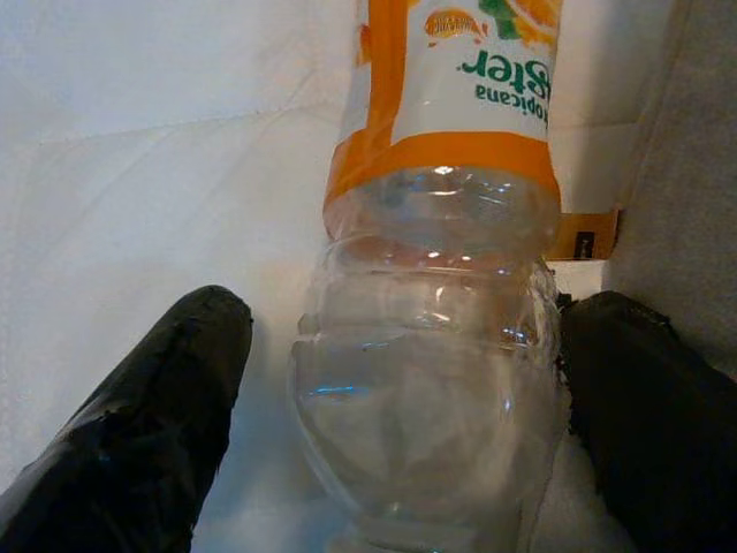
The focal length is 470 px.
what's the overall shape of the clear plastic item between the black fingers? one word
Cylindrical
Camera distance of the bottle at (432, 347)?
8.3 cm.
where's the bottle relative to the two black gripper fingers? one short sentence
The bottle is between the two black gripper fingers.
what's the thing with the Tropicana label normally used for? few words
holding juice to drink
